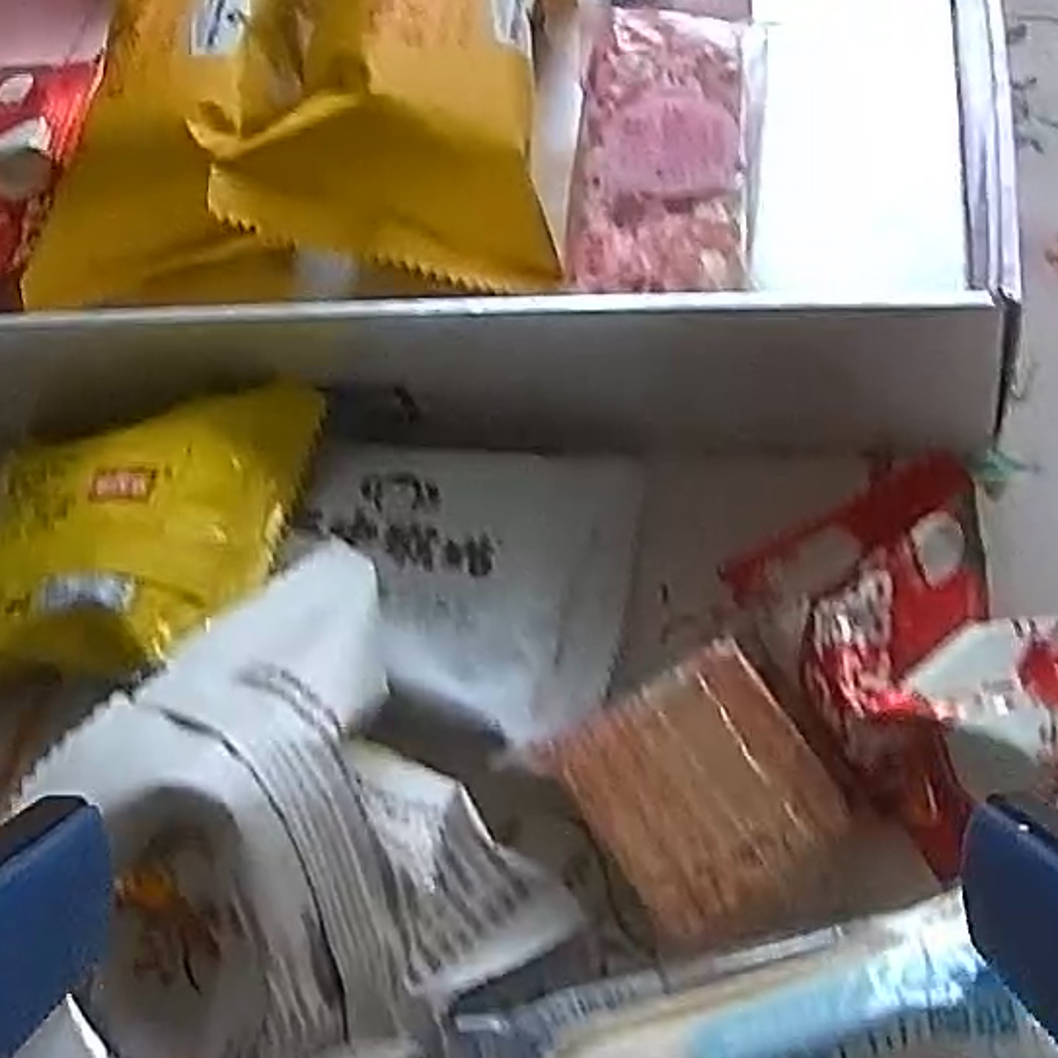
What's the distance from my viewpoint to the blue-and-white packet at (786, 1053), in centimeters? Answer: Depth: 19.5 centimeters.
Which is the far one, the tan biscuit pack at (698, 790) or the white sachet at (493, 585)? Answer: That's the white sachet.
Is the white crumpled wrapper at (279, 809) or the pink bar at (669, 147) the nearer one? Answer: The white crumpled wrapper, by the look of it.
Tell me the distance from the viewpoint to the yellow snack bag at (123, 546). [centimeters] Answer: Roughly 25.2 centimeters.
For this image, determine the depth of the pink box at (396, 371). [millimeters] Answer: 266 millimeters from the camera.
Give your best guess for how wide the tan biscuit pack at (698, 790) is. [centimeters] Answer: It measures about 3.7 centimeters.
